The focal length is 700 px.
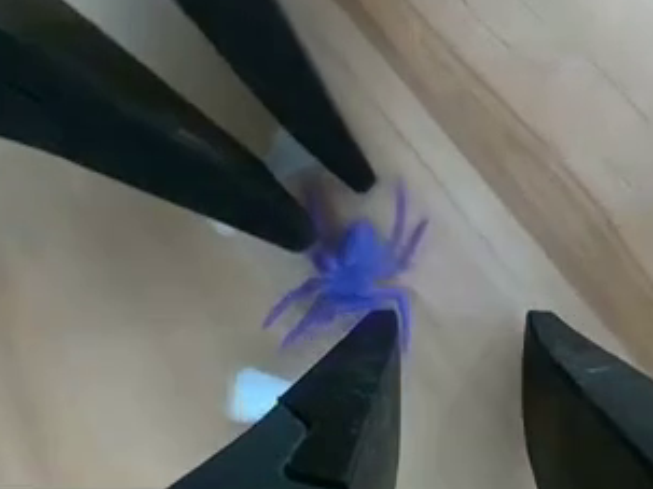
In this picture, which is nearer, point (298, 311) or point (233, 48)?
point (233, 48)

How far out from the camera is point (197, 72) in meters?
0.141

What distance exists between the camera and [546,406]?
8.9 centimetres

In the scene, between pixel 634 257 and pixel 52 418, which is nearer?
pixel 634 257

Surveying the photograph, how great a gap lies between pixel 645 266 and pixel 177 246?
0.086 metres

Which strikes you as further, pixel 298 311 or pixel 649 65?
pixel 298 311

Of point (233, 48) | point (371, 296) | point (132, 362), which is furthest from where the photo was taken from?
point (132, 362)

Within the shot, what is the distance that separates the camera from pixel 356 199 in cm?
12.5

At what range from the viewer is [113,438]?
0.471 feet

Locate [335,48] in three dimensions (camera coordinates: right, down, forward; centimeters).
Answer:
(0.2, -3.6, 12.9)

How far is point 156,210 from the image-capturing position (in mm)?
143

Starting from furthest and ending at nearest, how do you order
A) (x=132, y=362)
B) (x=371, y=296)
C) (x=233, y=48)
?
(x=132, y=362), (x=371, y=296), (x=233, y=48)

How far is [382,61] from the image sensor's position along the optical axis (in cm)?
12.5

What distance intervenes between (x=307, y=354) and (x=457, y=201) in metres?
0.038

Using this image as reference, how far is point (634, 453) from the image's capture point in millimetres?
64

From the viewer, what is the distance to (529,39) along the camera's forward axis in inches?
4.48

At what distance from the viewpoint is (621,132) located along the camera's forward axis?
107mm

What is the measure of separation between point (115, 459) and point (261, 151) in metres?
0.067

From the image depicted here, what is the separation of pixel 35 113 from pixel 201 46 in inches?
1.94

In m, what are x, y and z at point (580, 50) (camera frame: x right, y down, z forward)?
(0.042, -0.032, 0.110)

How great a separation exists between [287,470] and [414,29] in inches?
3.37

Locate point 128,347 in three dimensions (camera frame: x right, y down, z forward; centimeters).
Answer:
(-3.8, 2.0, 14.3)
